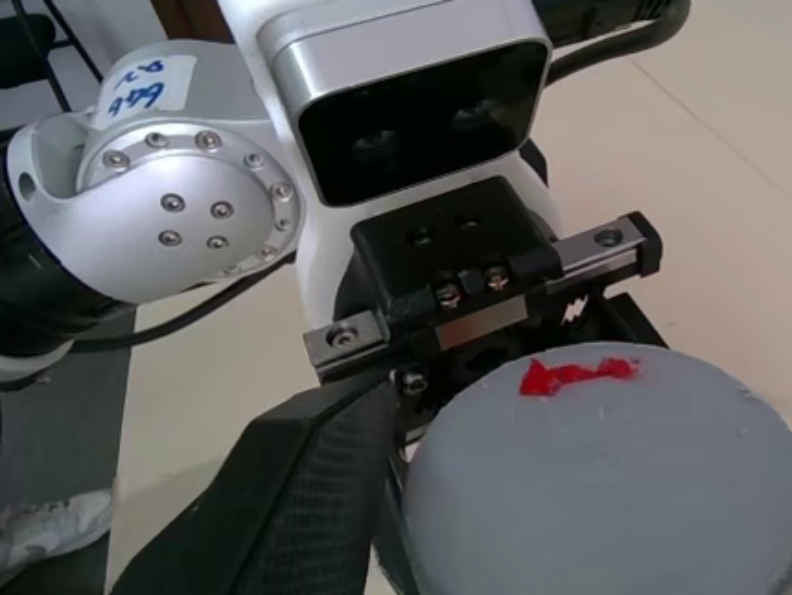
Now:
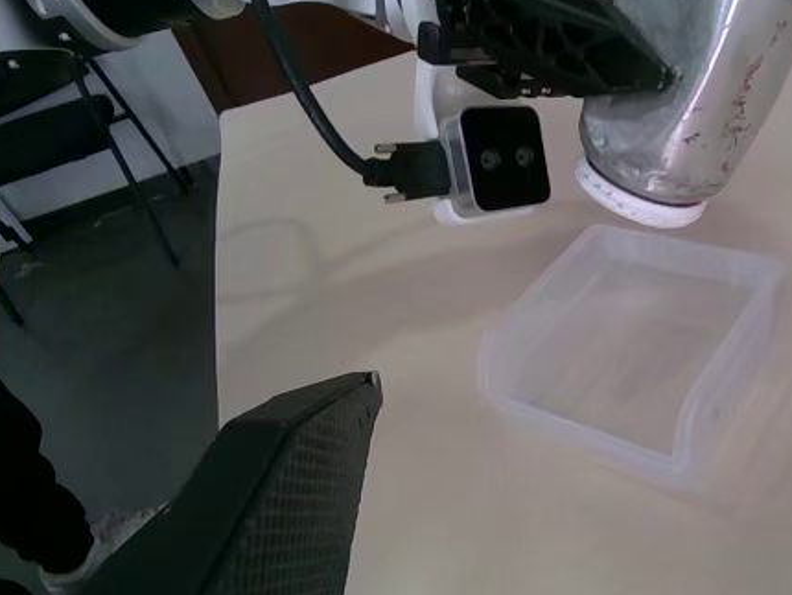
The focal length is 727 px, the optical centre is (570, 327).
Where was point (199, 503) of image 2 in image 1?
on the gripper
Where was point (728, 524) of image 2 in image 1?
out of view
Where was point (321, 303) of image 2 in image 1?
hidden
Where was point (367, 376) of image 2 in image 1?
on the gripper
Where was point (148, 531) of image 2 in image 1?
on the gripper
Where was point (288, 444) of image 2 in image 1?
on the gripper
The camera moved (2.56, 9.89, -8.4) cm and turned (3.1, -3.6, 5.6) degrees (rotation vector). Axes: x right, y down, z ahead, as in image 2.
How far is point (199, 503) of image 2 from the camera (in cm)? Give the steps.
Same point in image 1: it moves with the camera, so can't triangulate
Depth by eye ~ 6.4 cm
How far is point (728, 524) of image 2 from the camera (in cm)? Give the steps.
Same point in image 1: out of view, so can't triangulate
Depth by eye ~ 26.6 cm
